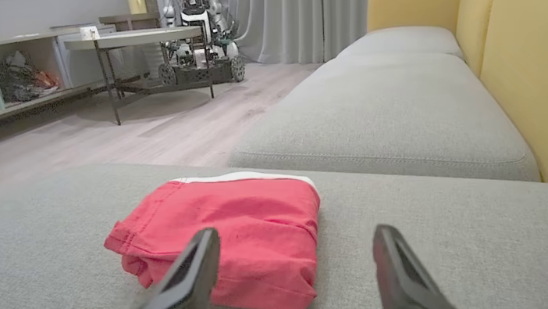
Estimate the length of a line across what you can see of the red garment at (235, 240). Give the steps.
True size ≈ 15.0 cm
Edges: (113, 228), (315, 248)
Size in pixels = √((315 − 113)² + (248 − 228)²) = 203 px
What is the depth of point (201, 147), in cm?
178.0
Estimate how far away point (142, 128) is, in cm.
212.9
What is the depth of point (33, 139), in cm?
211.0
